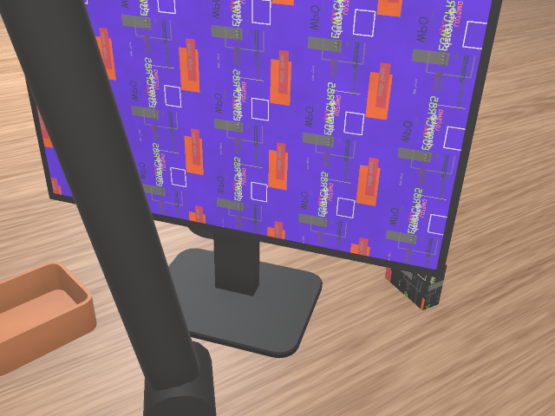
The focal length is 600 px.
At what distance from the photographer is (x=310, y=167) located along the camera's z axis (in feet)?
2.197

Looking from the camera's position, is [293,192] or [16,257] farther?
[16,257]

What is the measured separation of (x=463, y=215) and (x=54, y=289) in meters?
0.660

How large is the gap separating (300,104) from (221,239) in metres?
0.227

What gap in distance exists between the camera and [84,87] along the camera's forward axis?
369 mm

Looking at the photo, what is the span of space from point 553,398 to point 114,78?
2.048 ft

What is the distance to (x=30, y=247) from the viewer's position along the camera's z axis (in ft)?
2.976

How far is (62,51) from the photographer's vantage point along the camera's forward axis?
35.3 centimetres

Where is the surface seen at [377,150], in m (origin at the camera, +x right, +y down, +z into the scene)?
(0.107, -0.061, 0.634)

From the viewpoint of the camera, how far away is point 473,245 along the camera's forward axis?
94.0cm

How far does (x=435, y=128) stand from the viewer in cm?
60.3

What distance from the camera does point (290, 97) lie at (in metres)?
0.634

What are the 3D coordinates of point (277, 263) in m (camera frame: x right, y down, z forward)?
(0.001, 0.083, 0.887)

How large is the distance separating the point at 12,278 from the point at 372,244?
458mm

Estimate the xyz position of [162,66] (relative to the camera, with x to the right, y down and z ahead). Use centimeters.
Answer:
(-12.7, -15.7, 66.3)

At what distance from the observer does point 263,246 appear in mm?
924

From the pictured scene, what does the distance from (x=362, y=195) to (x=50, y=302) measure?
43.9 cm

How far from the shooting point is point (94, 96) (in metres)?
0.375

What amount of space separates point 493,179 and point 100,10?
0.785m
